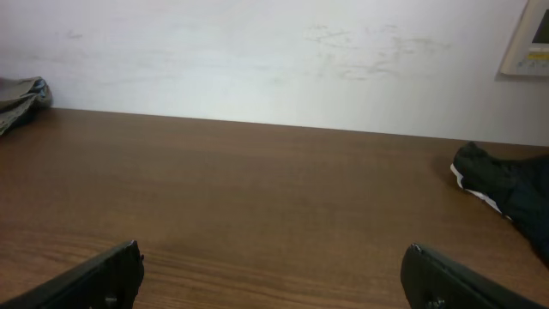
| estimated 3D distance, the spot at x=246, y=133 to the spot at x=261, y=218 (inches) | 10.5 |
| depth to the spot at x=159, y=261 (inches) | 12.1 |
| the spot at x=509, y=87–the spot at x=297, y=271 distance (inches) | 22.0 |
| the spot at x=297, y=271 distance from lens (inches) | 11.7 |
